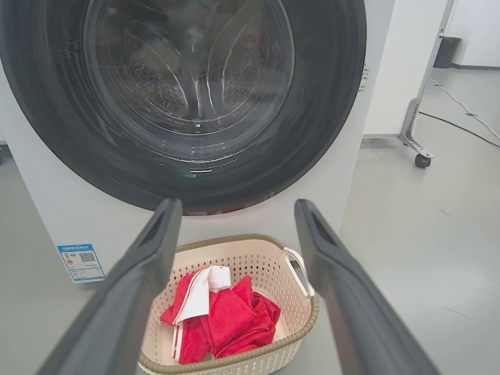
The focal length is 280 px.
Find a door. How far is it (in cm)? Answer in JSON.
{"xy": [185, 72], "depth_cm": 44.6}
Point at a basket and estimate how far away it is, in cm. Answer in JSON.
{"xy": [243, 249], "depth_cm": 56.9}
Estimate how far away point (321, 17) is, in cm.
35.9
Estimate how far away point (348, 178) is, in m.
0.548
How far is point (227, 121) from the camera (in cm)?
48.3
